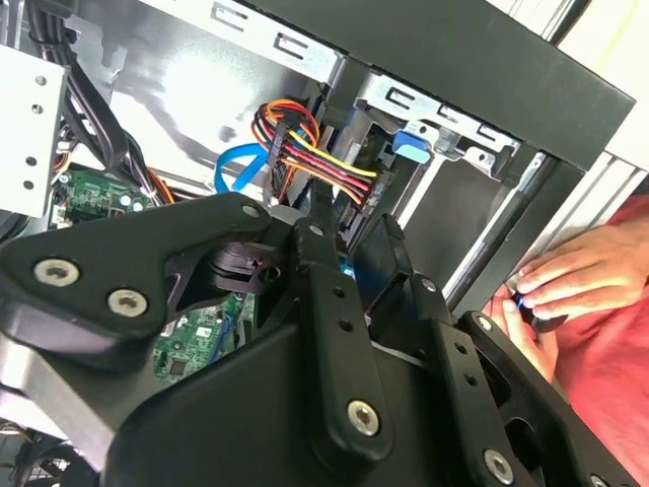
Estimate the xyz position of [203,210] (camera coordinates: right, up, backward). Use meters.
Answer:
(-0.031, 0.008, -0.103)

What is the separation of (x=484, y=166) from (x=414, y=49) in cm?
7.7

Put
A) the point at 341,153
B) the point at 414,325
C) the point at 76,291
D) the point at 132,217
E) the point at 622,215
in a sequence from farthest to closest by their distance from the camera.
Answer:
the point at 622,215 > the point at 341,153 > the point at 414,325 > the point at 132,217 > the point at 76,291

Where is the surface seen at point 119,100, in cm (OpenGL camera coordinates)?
(-14.9, 10.2, -29.1)

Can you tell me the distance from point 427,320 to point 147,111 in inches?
10.84

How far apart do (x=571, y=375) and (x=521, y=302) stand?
0.905ft

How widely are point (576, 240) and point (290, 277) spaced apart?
0.462 m

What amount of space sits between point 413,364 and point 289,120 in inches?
4.75

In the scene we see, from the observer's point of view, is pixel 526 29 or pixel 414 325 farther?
pixel 526 29

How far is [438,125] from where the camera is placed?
0.589 feet

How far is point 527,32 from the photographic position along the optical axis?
151 mm

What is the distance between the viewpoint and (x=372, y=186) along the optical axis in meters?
0.186

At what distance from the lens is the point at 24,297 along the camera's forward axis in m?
0.060

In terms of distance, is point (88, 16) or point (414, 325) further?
point (88, 16)

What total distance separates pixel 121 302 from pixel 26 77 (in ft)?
0.373

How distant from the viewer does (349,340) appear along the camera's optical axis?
0.080m

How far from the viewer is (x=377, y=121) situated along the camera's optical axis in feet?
0.608

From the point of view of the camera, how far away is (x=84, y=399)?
0.201 feet

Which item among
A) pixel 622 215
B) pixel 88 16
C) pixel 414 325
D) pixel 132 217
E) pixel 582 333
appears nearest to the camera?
pixel 132 217

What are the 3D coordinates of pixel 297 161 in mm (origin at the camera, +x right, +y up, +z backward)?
(-12, 36, -187)

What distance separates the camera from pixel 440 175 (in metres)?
0.282

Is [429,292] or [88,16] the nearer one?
[429,292]

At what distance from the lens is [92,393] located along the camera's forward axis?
0.206ft
